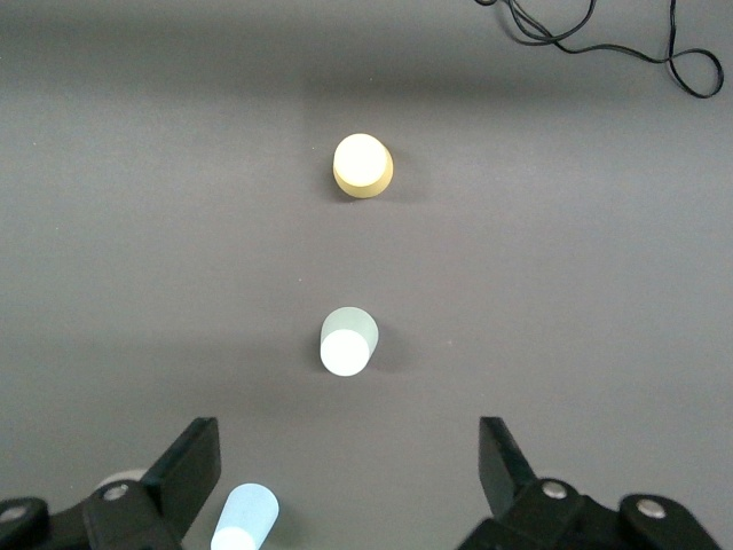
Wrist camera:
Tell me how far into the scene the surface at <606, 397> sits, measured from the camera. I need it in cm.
60.1 centimeters
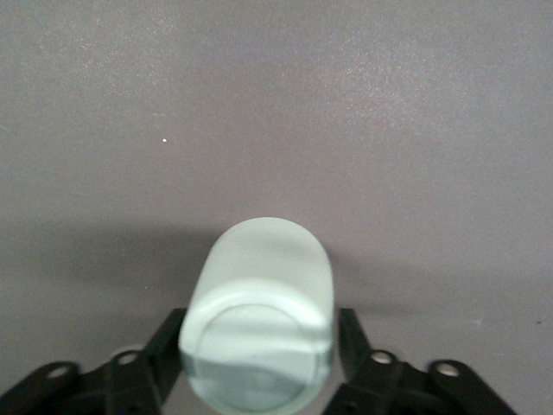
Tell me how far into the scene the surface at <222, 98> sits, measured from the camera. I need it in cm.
18.8 centimeters
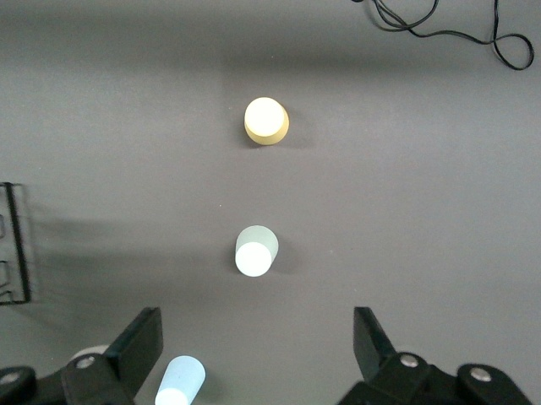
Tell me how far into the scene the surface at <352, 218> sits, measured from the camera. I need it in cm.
58.4 centimeters
